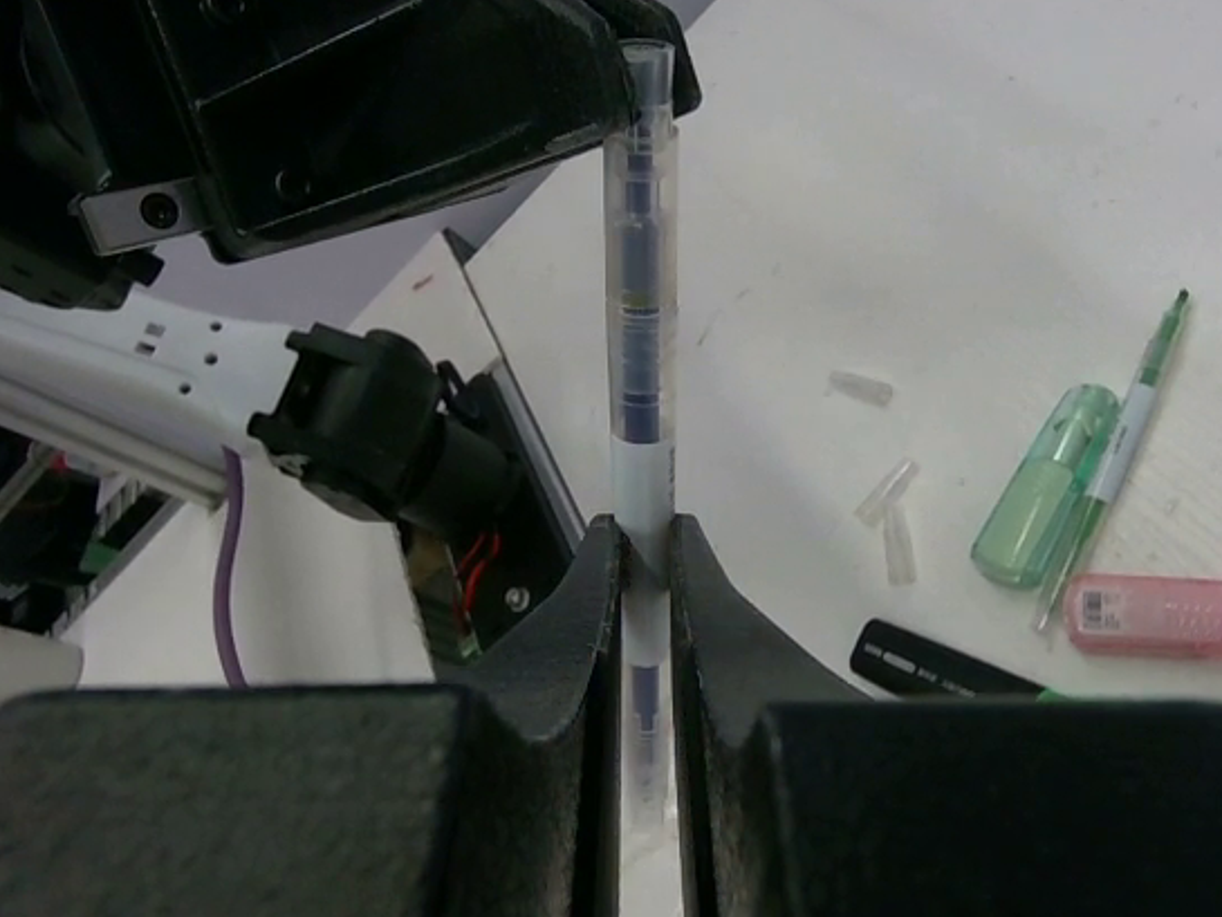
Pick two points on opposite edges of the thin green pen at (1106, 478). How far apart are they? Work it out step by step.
Real size ≈ 14.6 cm
Endpoints: (1037, 631), (1190, 294)
Size in the image = √((1190 − 1037)² + (631 − 294)²) = 370 px
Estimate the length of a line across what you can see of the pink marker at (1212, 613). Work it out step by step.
Real size ≈ 2.4 cm
Endpoints: (1211, 656), (1213, 582)
Size in the image = √((1213 − 1211)² + (656 − 582)²) = 74 px
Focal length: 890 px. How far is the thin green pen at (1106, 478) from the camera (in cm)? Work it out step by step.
Depth = focal length × real size / size in the image = 890 × 14.6 / 370 = 35.1 cm
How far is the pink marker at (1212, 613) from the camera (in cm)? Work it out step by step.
Depth = focal length × real size / size in the image = 890 × 2.4 / 74 = 28.9 cm
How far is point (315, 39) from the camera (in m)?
0.133
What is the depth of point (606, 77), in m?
0.105
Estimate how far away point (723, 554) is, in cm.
42.3
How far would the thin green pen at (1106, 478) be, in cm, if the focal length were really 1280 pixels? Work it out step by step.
Depth = focal length × real size / size in the image = 1280 × 14.6 / 370 = 50.5 cm
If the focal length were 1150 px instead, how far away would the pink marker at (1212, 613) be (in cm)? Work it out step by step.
Depth = focal length × real size / size in the image = 1150 × 2.4 / 74 = 37.3 cm
